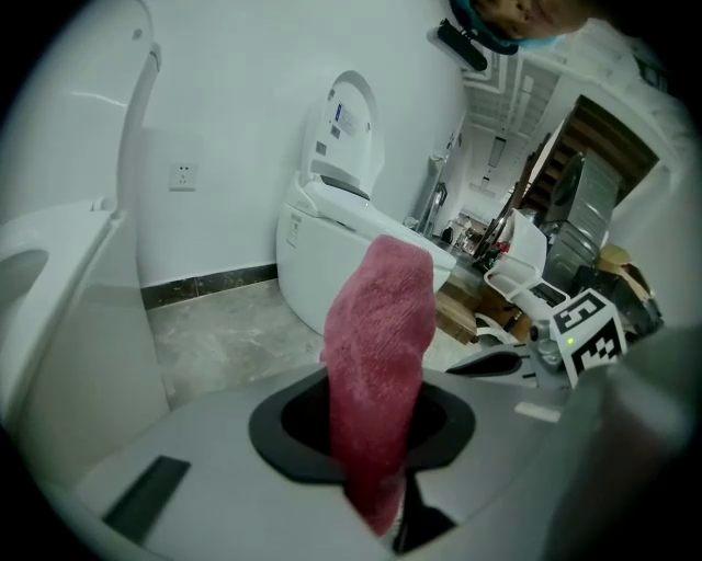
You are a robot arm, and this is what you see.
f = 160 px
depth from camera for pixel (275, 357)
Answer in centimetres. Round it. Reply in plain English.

Pixel (275, 357) has a depth from the camera of 48 centimetres.

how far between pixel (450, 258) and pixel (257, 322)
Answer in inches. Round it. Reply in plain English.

Pixel (450, 258) and pixel (257, 322) sit about 27 inches from each other.

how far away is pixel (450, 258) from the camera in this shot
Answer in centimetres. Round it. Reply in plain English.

The depth of pixel (450, 258) is 43 centimetres.

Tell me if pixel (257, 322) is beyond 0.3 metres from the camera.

Yes

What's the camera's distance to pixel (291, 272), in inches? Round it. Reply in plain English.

In this image, the depth of pixel (291, 272) is roughly 23 inches.

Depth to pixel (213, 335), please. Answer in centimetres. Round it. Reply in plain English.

Pixel (213, 335) lies at roughly 44 centimetres from the camera.

